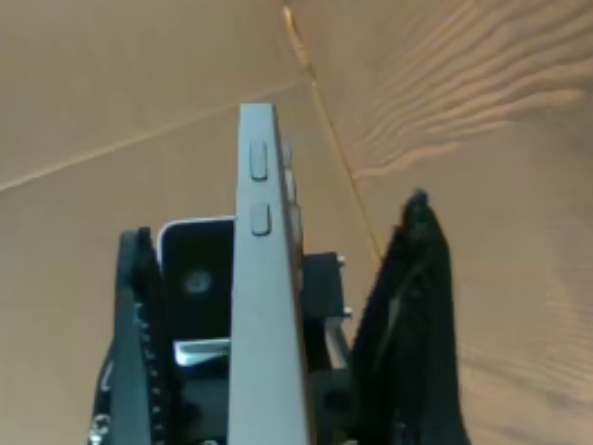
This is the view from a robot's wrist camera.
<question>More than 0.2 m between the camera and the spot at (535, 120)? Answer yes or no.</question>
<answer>Yes.</answer>
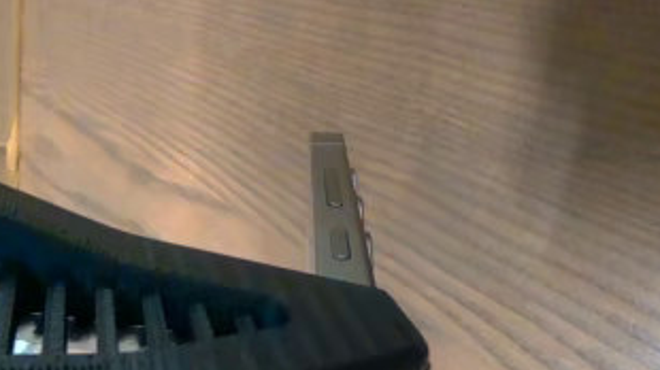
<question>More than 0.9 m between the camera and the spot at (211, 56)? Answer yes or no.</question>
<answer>No.</answer>
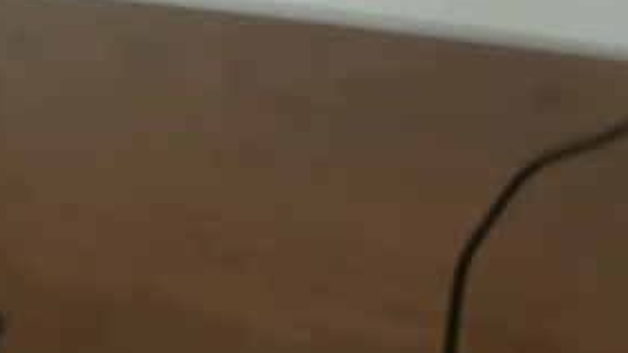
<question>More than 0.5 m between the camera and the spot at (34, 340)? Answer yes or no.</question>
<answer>No.</answer>
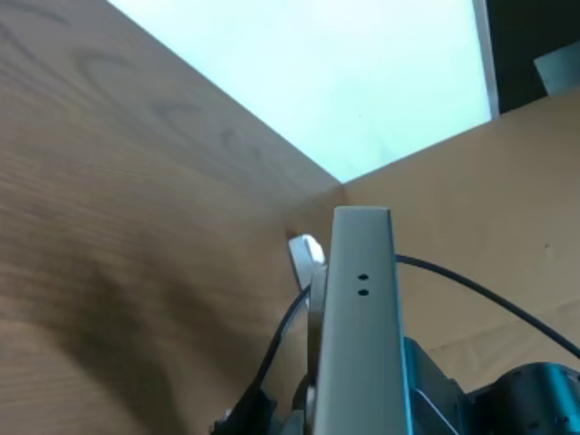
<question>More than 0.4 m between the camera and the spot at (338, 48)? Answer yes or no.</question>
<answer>Yes.</answer>
